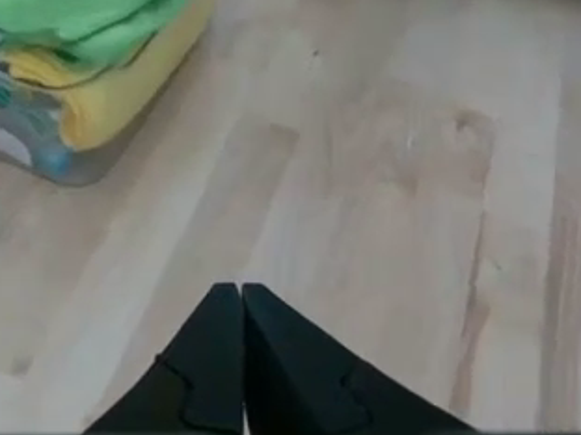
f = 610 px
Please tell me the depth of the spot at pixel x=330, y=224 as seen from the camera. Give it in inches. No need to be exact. 17in
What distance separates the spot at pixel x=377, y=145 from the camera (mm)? 481mm
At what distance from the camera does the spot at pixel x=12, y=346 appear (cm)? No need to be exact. 34cm
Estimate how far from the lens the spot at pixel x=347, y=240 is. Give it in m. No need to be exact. 0.43m
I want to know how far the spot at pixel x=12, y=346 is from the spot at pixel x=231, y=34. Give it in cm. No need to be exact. 33cm
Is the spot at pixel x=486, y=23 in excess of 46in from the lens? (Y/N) N
